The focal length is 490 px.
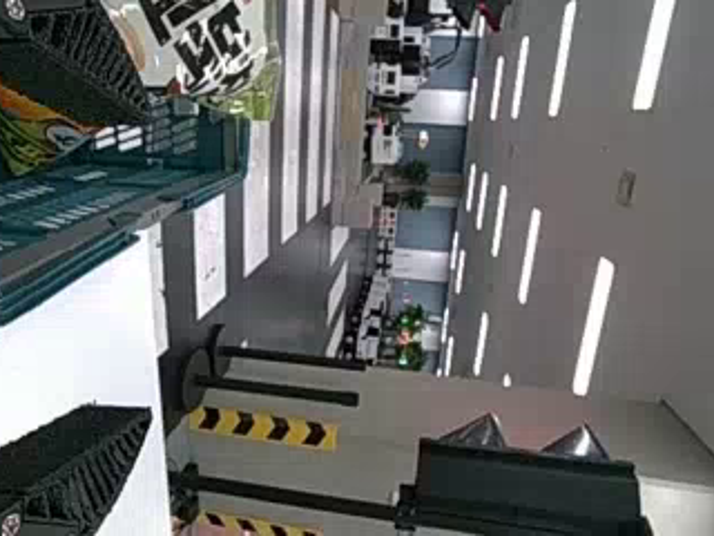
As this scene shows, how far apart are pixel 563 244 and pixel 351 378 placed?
3.13 m

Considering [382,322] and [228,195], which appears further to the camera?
[382,322]

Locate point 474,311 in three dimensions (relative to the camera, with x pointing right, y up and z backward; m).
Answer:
(2.388, -0.895, -10.093)

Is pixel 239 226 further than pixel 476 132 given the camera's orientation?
No

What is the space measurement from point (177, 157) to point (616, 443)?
2.82 meters

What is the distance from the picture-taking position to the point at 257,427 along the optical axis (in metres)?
2.50

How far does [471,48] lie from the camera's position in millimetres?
13711

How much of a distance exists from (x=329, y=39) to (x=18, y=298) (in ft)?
18.66

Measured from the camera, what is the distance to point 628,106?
12.898ft

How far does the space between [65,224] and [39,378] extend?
0.741 feet

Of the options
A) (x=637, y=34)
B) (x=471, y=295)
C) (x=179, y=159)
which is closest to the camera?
(x=179, y=159)

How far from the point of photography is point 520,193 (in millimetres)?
7266

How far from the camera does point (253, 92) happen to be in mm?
372

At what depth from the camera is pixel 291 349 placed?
16.235ft

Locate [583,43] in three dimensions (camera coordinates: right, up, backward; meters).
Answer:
(2.376, 2.367, -5.174)

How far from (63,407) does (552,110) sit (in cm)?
657.7

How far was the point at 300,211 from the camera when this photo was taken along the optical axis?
4697 mm

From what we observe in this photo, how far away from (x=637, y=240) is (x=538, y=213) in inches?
107.78

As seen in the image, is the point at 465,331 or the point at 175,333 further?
the point at 465,331

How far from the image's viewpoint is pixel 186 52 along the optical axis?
297 millimetres

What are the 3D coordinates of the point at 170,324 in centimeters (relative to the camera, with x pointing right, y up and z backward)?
(-88.1, -26.9, -224.1)

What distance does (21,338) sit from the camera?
1.261 ft

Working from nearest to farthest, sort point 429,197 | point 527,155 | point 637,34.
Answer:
point 637,34 < point 527,155 < point 429,197
